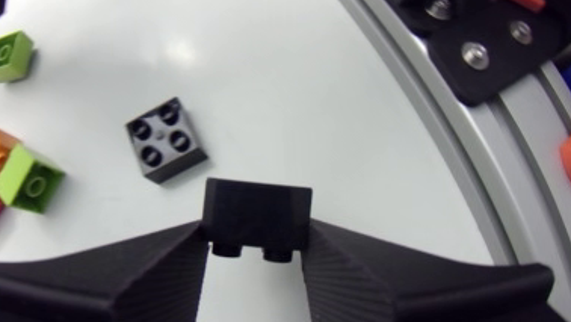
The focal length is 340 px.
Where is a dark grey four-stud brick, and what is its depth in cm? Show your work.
Location: (166, 138)
Endpoints: (148, 113), (179, 171)
Span in the image = √((179 - 148)² + (171 - 113)²) = 66 px
True span ≈ 3.4 cm
Distance = focal length × true span / span in the image = 340 × 3.4 / 66 = 17.5 cm
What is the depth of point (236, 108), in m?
0.186
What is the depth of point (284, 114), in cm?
18.2
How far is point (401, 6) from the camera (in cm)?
14.4
